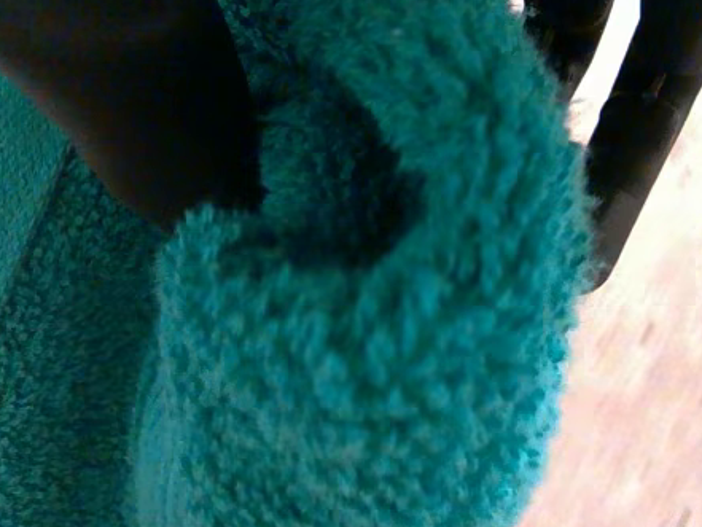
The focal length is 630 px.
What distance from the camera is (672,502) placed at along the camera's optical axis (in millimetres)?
425

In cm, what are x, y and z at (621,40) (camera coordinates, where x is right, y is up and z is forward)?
(23.8, 19.6, 54.1)

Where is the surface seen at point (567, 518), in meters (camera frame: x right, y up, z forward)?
(0.148, -0.174, 0.416)

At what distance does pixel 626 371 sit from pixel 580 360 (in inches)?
1.43

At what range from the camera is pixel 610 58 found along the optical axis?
53.5cm

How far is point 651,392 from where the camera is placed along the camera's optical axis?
1.470 feet

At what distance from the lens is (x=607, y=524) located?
416 millimetres

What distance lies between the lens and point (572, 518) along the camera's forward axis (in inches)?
16.38

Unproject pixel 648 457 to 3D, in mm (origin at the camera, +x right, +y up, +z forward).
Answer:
(213, -139, 433)

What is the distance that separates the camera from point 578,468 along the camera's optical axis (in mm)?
427

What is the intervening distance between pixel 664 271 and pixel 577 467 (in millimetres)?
171

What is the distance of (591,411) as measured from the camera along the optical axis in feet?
1.443

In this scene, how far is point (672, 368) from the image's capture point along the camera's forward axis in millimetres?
455

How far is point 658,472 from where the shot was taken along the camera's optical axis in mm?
431
